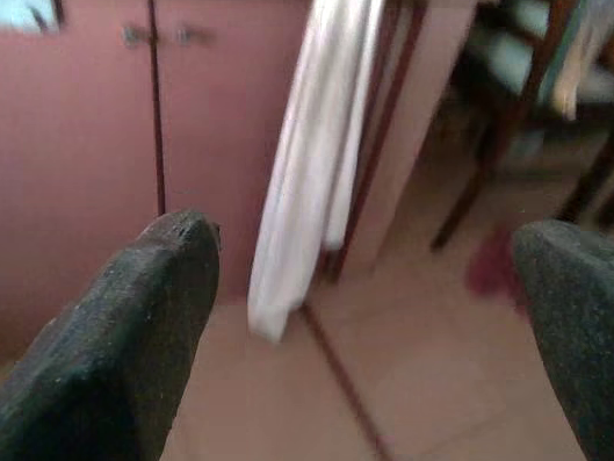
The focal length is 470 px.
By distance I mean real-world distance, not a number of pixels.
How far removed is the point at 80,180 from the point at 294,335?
51.1cm

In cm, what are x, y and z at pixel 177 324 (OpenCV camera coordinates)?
(-2.1, 1.5, 7.5)

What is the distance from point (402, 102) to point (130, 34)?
0.409 m

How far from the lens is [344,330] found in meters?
0.965

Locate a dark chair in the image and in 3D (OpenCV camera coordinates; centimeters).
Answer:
(528,84), at (40.9, -27.1, 82.5)

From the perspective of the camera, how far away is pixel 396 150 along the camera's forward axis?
79.6 centimetres

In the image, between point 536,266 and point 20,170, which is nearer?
point 536,266

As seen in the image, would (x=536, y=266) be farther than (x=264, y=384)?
No

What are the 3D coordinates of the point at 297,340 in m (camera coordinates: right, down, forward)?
(-0.020, 0.220, 0.941)

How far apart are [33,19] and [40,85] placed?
0.079 meters

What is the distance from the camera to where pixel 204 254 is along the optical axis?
0.090 metres

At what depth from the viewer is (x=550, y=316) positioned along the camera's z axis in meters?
0.085

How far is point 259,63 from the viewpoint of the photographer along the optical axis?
0.588m

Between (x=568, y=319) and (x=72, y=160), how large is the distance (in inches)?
24.67

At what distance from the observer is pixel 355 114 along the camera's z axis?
0.578 m

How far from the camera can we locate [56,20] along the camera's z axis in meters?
0.460

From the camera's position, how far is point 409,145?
801mm

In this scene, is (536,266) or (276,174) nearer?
(536,266)
